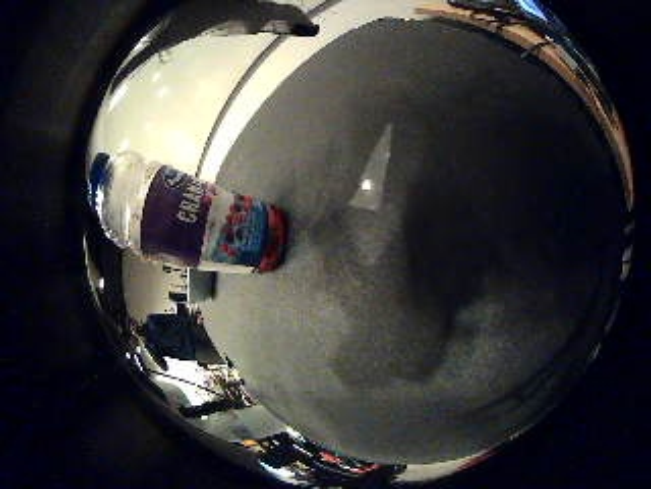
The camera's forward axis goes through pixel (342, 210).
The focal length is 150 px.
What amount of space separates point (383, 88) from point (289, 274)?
18.8 centimetres

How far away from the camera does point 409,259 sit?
7.3cm

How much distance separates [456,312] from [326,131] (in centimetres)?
17.5

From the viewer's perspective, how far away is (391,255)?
0.079 meters

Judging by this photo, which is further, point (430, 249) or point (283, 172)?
point (283, 172)

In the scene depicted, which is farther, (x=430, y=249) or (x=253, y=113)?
(x=253, y=113)

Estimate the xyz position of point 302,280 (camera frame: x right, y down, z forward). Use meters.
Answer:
(-0.040, 0.057, 0.107)

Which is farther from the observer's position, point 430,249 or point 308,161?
point 308,161

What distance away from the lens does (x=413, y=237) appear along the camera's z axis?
0.076 metres

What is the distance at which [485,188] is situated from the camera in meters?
0.062

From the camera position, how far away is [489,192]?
60 mm

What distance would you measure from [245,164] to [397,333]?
0.405 meters

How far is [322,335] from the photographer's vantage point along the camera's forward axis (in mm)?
83

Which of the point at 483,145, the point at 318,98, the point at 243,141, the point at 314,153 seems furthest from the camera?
the point at 243,141

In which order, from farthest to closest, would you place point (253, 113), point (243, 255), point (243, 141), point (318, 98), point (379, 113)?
point (253, 113) > point (243, 141) > point (318, 98) > point (379, 113) > point (243, 255)

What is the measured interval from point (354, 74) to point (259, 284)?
0.918 ft

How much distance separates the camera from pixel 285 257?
0.124 meters

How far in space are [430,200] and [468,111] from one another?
6.8cm

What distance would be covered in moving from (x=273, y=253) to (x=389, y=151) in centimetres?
11.9

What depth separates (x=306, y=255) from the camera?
0.367 ft

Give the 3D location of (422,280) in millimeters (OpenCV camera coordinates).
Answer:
(33, 36, 67)

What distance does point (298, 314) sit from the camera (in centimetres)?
9.9

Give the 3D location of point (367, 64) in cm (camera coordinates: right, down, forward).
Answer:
(1.7, -19.1, 16.2)
